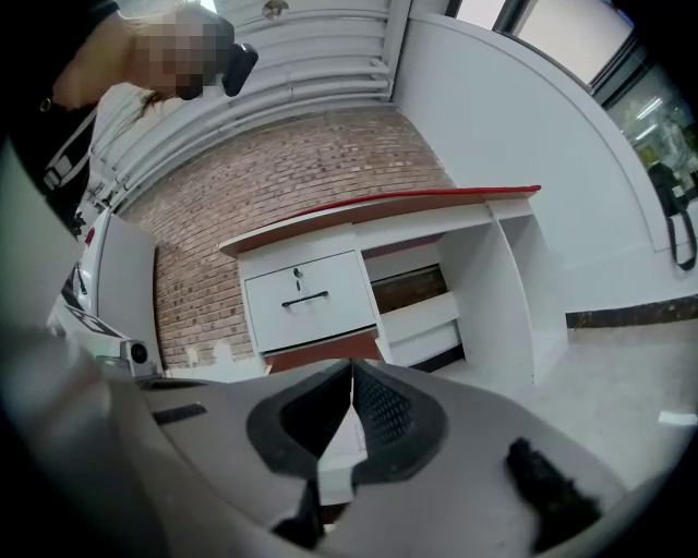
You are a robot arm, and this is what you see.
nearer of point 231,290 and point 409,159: Point 231,290
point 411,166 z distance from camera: 117 centimeters
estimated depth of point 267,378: 7 centimeters
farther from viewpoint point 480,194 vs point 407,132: Point 407,132
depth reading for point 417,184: 113 centimeters
